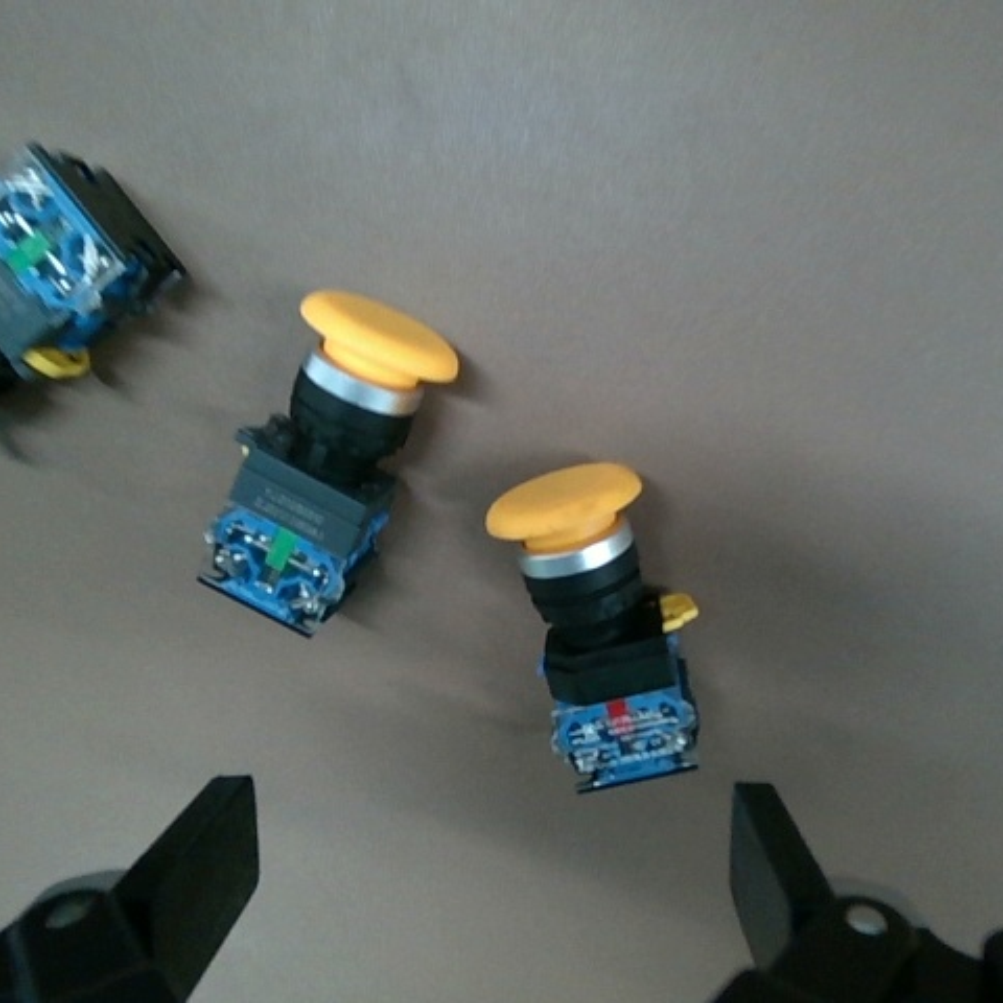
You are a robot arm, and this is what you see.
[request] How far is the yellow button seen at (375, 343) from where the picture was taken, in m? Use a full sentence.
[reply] In this image, the depth of the yellow button seen at (375, 343) is roughly 0.181 meters.
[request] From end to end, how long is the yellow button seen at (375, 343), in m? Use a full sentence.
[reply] A ruler laid along the yellow button seen at (375, 343) would read about 0.037 meters.
